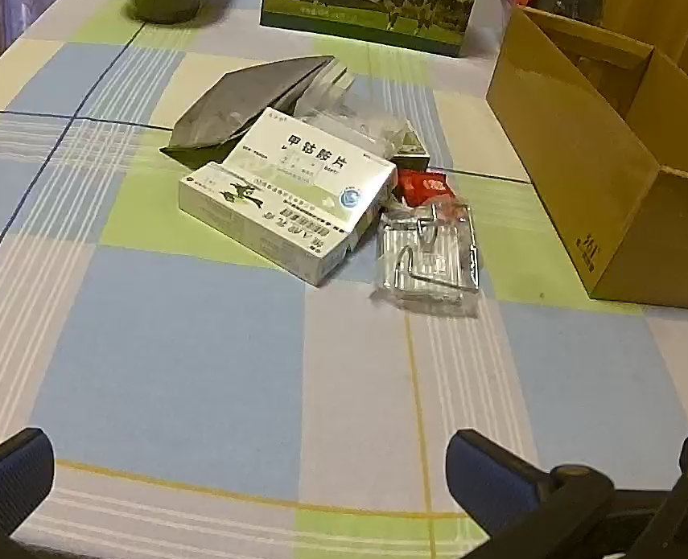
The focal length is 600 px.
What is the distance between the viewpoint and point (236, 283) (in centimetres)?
39.4

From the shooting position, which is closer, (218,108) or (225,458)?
(225,458)

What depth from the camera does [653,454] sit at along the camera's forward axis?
0.360 metres

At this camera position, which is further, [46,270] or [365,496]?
[46,270]

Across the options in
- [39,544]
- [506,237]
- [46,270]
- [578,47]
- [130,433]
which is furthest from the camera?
[578,47]

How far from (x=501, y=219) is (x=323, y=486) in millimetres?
317

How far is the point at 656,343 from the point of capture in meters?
0.450

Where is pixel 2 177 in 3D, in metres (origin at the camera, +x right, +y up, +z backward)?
(-0.272, 0.085, -0.424)

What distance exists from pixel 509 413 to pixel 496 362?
0.042m

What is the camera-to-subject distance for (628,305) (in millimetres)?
480

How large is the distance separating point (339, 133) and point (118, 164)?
18.6cm

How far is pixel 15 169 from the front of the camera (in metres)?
0.434

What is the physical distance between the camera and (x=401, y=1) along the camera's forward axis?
2.356 ft

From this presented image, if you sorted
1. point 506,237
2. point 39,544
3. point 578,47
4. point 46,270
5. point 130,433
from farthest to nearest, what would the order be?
1. point 578,47
2. point 506,237
3. point 46,270
4. point 130,433
5. point 39,544

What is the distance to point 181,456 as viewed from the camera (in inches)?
11.48

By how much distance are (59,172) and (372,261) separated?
10.23 inches

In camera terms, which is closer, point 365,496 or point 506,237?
point 365,496

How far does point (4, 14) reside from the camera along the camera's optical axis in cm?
143.4

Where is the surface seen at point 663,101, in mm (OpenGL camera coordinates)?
(404, 218, -651)

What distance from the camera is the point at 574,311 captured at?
455 millimetres

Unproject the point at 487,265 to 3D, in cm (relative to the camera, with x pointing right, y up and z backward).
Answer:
(11.5, 1.2, -47.3)

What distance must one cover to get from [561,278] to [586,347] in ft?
0.251

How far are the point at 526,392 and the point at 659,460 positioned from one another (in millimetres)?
110
